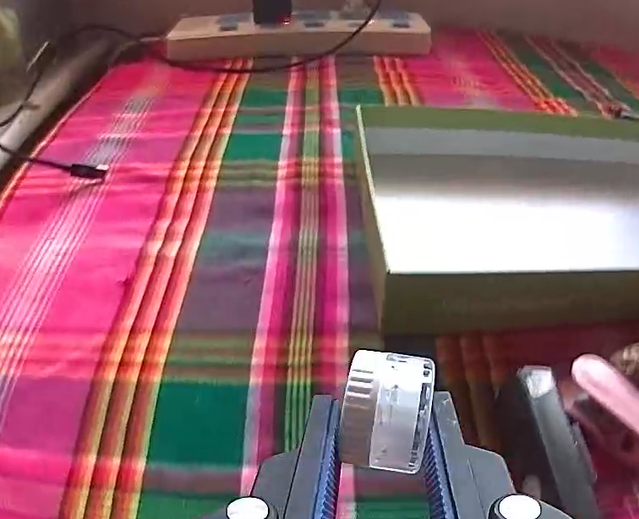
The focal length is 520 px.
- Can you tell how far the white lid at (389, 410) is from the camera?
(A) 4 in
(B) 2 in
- A
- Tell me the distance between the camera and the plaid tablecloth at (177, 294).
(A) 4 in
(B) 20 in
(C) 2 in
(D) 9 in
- D
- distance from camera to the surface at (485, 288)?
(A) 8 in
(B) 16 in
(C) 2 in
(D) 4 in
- A
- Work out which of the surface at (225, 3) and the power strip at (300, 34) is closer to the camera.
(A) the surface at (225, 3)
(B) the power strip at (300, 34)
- B
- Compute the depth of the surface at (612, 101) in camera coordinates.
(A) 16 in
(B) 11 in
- A
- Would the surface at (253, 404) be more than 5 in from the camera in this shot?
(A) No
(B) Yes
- B
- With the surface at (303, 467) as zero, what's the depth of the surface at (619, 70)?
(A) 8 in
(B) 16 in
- B
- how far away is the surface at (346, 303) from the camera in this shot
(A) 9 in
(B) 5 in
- A
